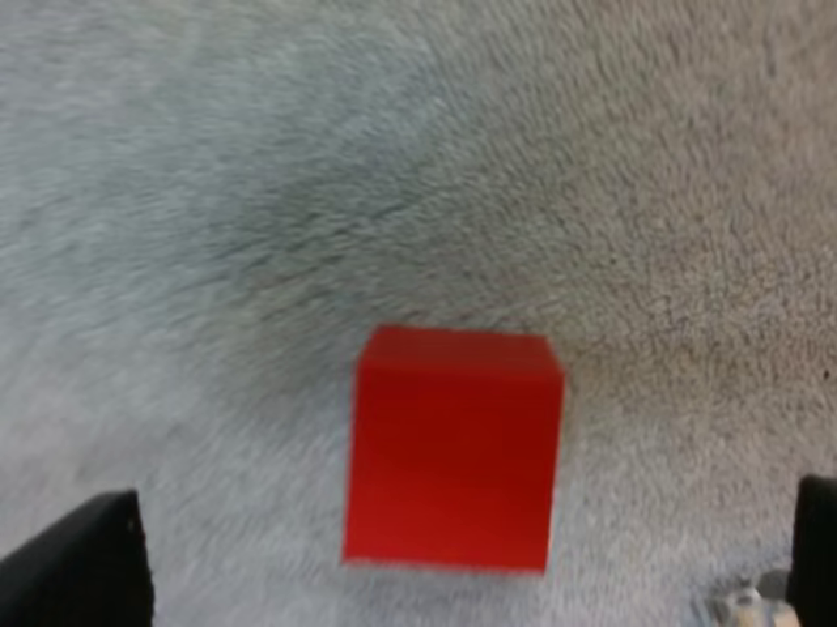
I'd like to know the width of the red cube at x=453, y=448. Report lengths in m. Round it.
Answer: Just about 0.04 m.
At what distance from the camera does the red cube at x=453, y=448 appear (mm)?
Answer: Depth: 153 mm.
